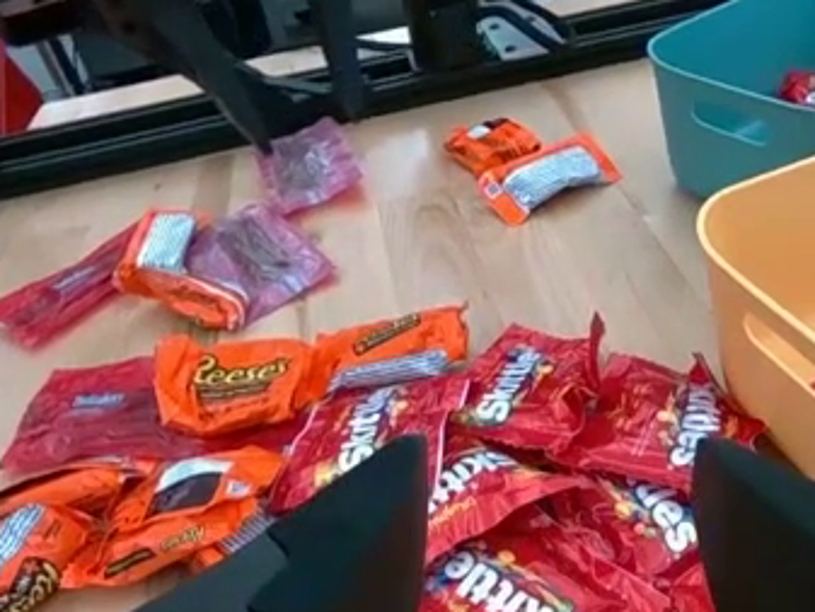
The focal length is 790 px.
Taking the pink packet seen at (310,170) as the reference, is the orange candy packet seen at (230,383) closer or farther from the camera's point of view?
Answer:
Closer
Is the orange candy packet seen at (230,383) too wide to grasp if the fingers open to 0.05 meters?
Answer:
Yes
Toward which side of the image, left or right, must the orange candy packet seen at (230,383) move to be horizontally centred?
Answer:
Right
